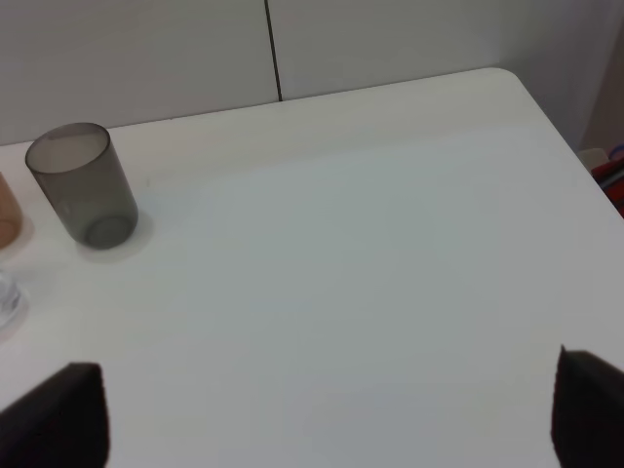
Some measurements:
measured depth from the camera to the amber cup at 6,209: 53.4 cm
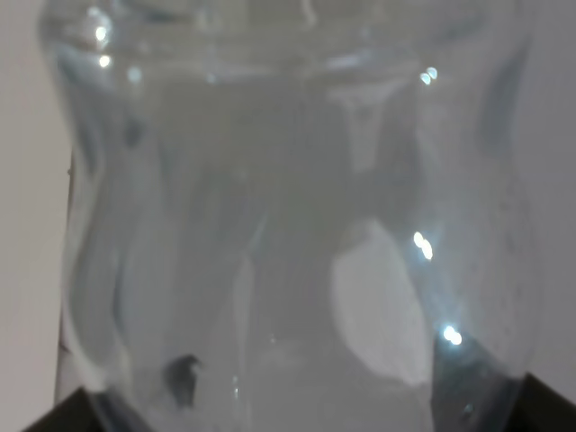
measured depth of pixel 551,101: 25.3 cm
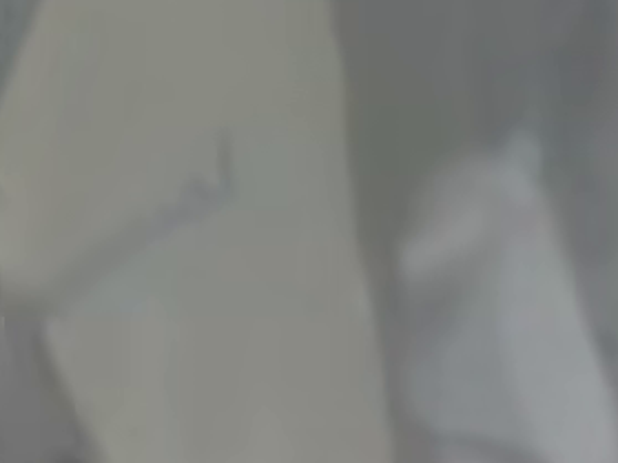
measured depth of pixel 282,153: 23.1 cm
